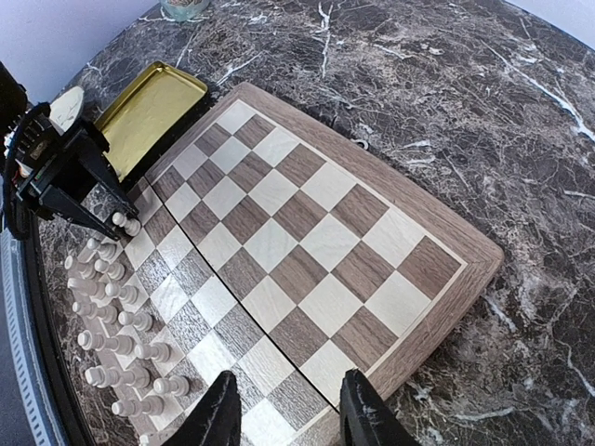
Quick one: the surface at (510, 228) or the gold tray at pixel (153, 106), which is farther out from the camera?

The gold tray at pixel (153, 106)

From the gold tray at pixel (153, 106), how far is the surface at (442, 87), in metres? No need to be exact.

0.35m

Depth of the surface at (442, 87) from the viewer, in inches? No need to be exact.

10in

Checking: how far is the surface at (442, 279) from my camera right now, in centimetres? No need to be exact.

18cm

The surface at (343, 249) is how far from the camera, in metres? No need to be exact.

0.21m

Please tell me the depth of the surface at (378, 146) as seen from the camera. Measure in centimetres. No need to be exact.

26cm

